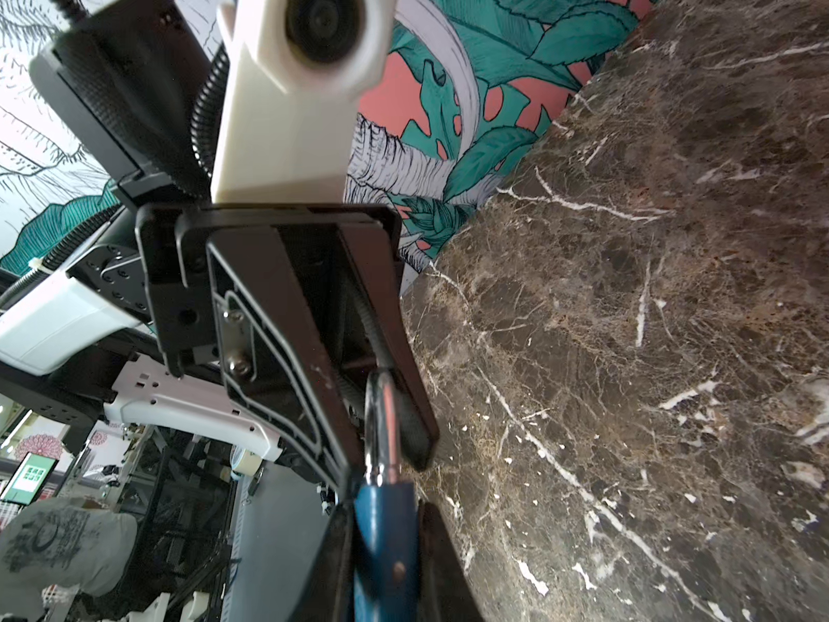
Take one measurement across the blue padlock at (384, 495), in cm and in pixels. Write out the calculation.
True size: about 1.3 cm
Edges: (356, 495), (415, 495)
Size in the image = 415 - 356 = 59 px
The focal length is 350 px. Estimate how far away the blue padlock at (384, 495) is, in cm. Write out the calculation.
Depth = focal length * true size / size in the image = 350 * 1.3 / 59 = 7.7 cm
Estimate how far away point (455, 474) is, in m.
0.403
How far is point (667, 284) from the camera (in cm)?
31.4
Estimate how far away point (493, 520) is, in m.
0.343
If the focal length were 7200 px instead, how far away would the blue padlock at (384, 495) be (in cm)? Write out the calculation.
Depth = focal length * true size / size in the image = 7200 * 1.3 / 59 = 158.6 cm
